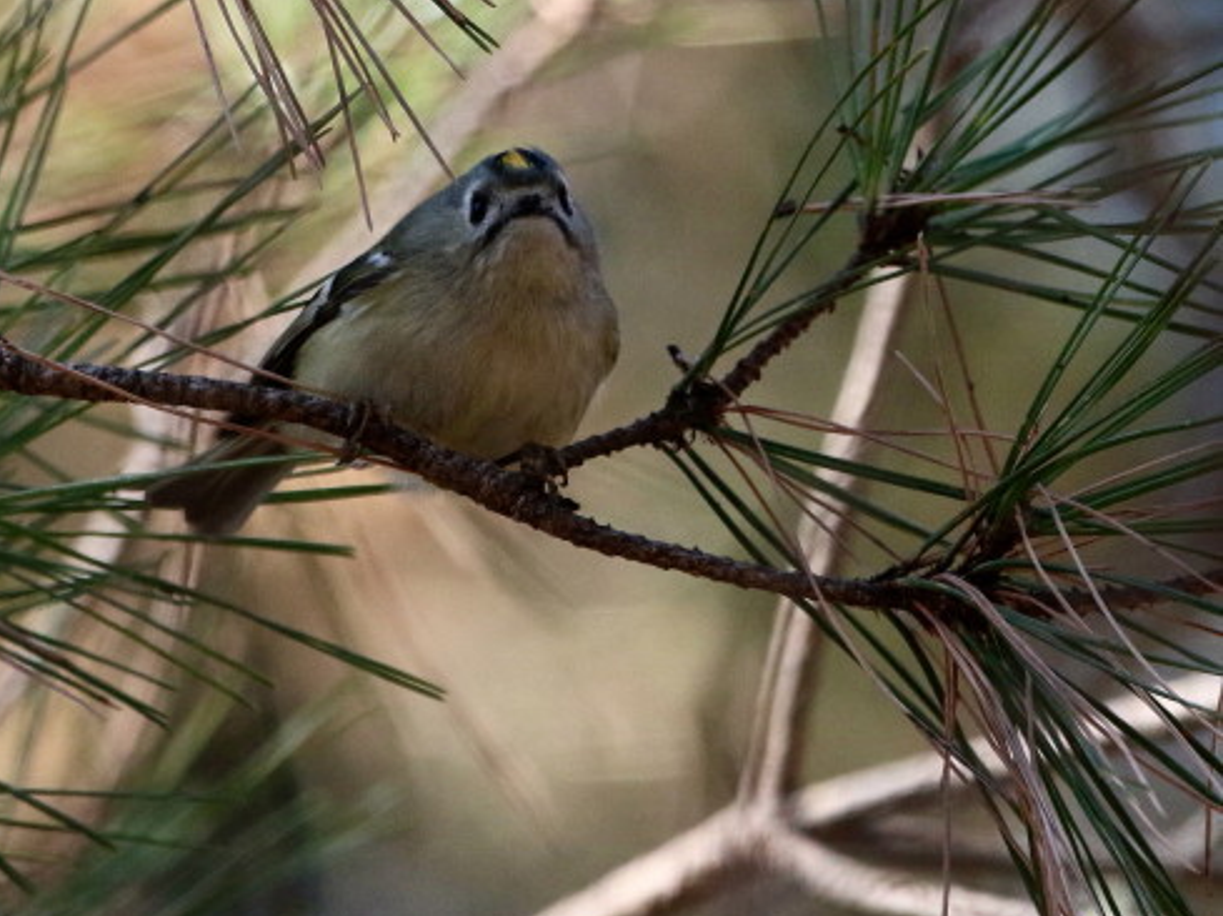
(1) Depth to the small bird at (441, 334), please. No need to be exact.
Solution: ~0.45 metres
